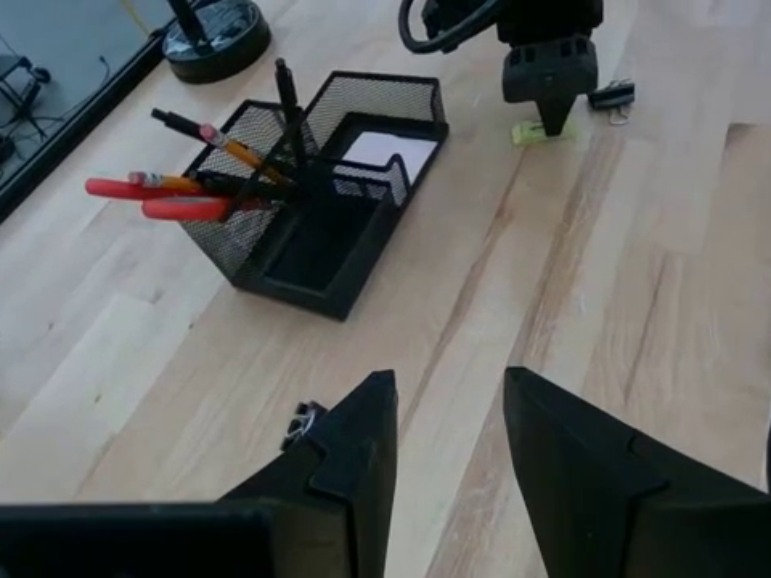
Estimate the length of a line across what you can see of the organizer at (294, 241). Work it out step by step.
Actual size ≈ 14.2 cm
Opposite edges: (226, 122), (399, 218)
Size in the image = √((399 − 226)² + (218 − 122)²) = 198 px
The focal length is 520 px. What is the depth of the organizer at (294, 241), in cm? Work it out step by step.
Distance = focal length × actual size / size in the image = 520 × 14.2 / 198 = 37.3 cm
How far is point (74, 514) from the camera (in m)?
0.035
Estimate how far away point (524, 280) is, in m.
0.357
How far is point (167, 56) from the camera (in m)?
0.597
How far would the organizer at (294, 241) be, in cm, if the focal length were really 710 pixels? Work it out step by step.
Distance = focal length × actual size / size in the image = 710 × 14.2 / 198 = 50.9 cm
